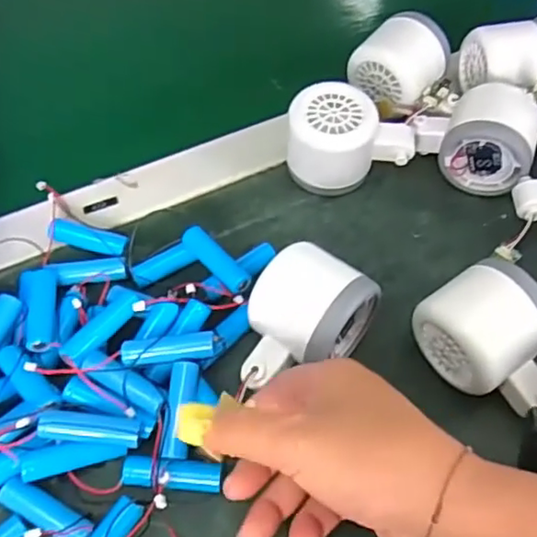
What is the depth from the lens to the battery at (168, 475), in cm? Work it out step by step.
Edge pixels: (121, 469), (221, 479)
True span across the line of sight ≈ 5.1 cm
Apparent span = √((221 − 121)² + (479 − 469)²) = 100 px
Focal length ≈ 610 px
Distance = focal length × true span / apparent span = 610 × 5.1 / 100 = 31.1 cm
